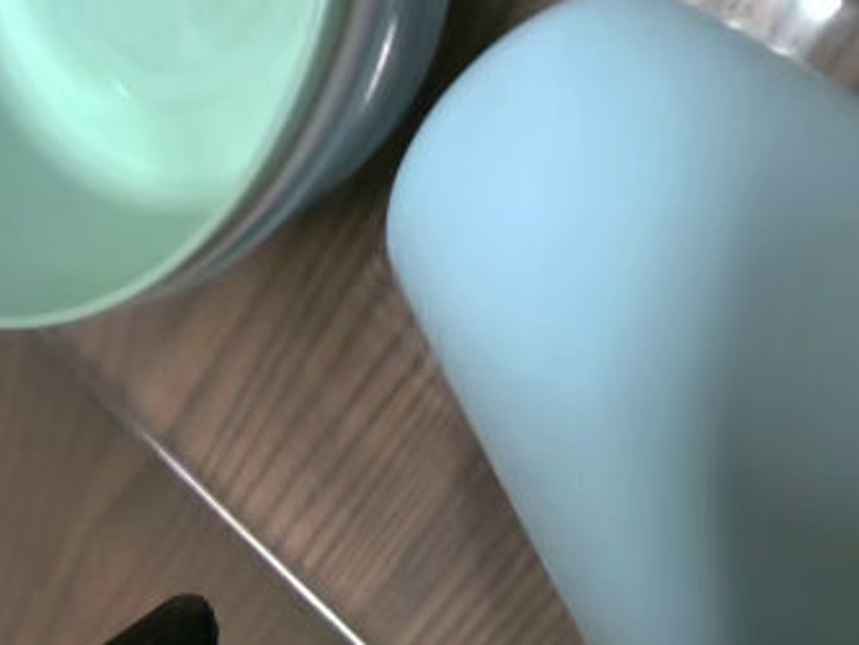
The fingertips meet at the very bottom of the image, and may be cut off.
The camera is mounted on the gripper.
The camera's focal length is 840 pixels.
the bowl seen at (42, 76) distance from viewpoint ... 159 mm
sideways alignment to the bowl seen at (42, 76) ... left 86 mm
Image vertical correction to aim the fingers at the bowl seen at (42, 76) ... up
